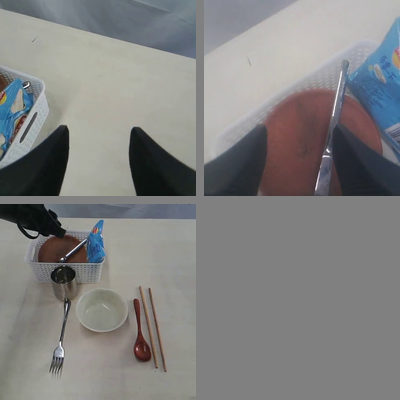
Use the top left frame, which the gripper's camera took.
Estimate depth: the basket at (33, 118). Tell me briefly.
In this image, the depth of the basket at (33, 118) is roughly 33.2 cm.
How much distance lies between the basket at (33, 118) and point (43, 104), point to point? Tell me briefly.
From the basket at (33, 118) to point (43, 104) it is 3.4 cm.
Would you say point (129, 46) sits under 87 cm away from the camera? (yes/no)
yes
